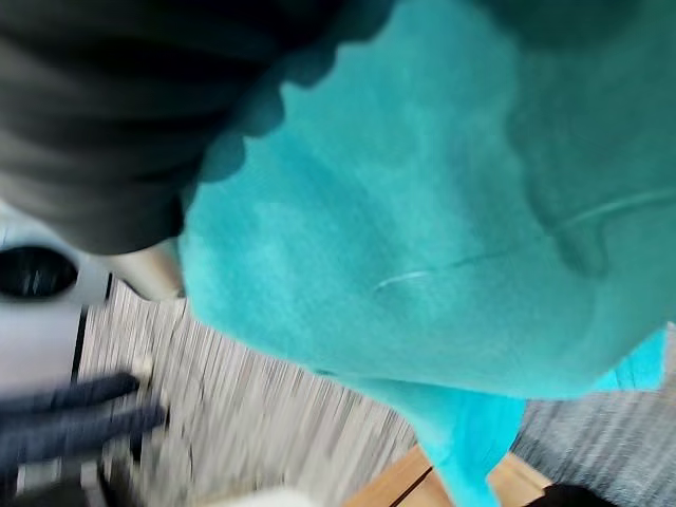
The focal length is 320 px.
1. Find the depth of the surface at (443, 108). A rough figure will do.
3 inches
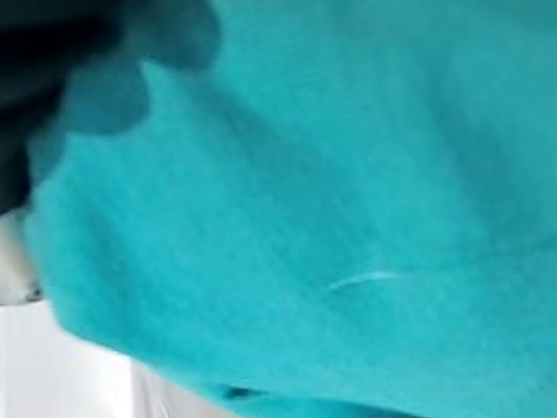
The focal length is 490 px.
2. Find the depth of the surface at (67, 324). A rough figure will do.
3 inches
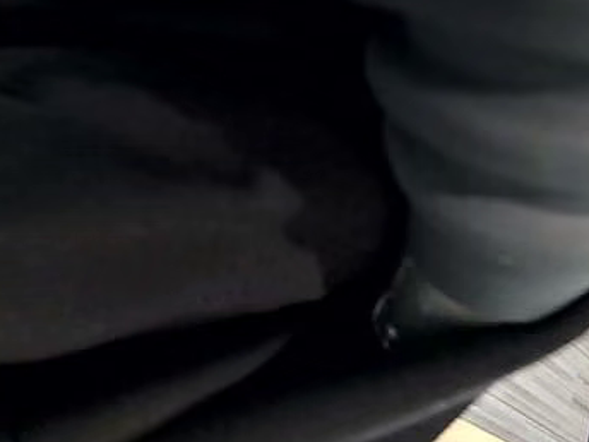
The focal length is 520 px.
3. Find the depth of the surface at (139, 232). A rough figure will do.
4 inches
